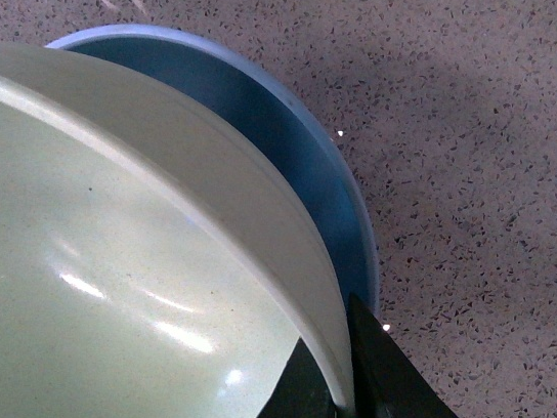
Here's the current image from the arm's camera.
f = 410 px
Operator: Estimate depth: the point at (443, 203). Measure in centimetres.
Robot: around 17.1 centimetres
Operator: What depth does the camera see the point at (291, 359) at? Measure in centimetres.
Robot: around 7.6 centimetres
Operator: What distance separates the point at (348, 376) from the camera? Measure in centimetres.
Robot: around 7.2 centimetres
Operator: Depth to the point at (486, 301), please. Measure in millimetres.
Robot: around 168 millimetres
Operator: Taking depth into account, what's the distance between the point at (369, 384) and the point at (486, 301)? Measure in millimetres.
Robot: around 122 millimetres
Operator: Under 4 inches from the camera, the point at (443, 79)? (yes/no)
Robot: no
